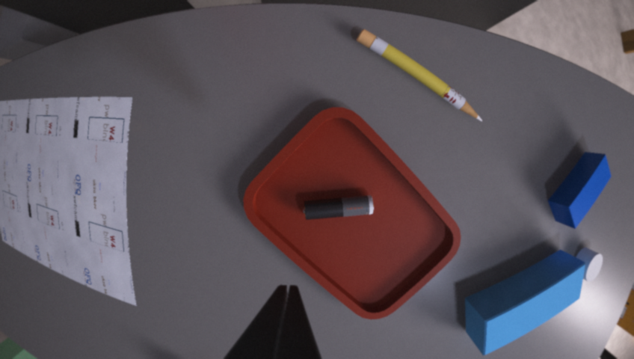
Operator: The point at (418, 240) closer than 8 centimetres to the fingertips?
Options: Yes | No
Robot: No
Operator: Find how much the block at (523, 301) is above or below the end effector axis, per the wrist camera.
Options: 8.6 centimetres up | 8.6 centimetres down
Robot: 8.6 centimetres down
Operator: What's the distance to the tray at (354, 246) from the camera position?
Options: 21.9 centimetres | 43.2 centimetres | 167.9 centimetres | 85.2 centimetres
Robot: 21.9 centimetres
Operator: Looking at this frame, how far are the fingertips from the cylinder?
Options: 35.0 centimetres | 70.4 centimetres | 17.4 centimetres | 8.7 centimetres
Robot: 35.0 centimetres
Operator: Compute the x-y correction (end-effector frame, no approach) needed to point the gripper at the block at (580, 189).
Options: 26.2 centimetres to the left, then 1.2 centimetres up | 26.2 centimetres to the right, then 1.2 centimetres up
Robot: 26.2 centimetres to the right, then 1.2 centimetres up
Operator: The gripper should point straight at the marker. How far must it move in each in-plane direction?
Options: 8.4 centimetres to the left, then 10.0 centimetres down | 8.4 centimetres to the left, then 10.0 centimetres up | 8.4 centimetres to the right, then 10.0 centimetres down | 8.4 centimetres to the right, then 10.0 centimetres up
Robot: 8.4 centimetres to the right, then 10.0 centimetres up
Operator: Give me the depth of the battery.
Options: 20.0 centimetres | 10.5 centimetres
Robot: 20.0 centimetres
